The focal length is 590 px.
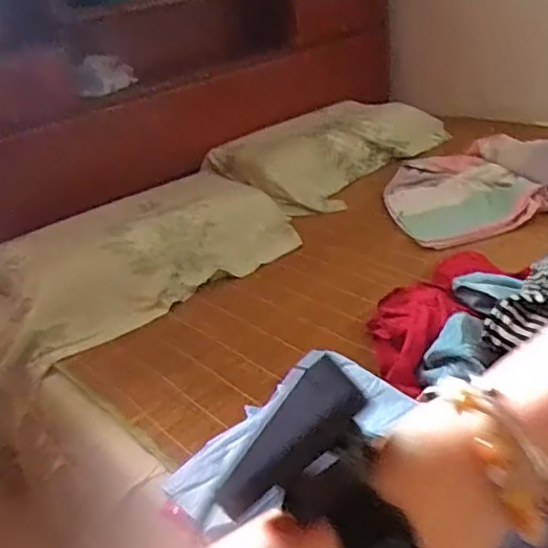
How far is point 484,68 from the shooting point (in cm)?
186.4

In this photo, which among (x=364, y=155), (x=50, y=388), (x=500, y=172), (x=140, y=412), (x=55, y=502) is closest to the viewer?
(x=140, y=412)

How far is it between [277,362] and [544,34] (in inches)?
57.45

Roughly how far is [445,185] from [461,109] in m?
0.721

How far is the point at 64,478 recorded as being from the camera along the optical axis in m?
0.938

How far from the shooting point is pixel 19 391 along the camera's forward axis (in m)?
0.972

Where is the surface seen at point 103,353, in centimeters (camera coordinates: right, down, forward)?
(-24.5, 11.4, 84.8)

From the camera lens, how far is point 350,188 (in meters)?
1.355

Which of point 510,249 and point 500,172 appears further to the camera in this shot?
point 500,172

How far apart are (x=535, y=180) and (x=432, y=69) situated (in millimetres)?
841

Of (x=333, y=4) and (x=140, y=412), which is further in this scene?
(x=333, y=4)

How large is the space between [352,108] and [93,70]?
723 millimetres

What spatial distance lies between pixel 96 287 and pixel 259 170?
585mm

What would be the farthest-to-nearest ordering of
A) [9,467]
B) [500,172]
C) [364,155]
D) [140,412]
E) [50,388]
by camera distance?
1. [364,155]
2. [500,172]
3. [9,467]
4. [50,388]
5. [140,412]

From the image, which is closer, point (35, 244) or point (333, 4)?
point (35, 244)

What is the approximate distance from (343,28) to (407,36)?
0.213 meters

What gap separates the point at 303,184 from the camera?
1.390 metres

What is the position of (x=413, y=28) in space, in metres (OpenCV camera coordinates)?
(0.445, -0.782, 1.895)

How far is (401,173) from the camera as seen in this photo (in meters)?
1.399

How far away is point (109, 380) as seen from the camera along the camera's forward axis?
80.9cm

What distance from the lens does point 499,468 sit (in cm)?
21.5

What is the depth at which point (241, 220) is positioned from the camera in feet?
3.953

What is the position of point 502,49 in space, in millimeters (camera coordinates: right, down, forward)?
(704, -691, 1833)
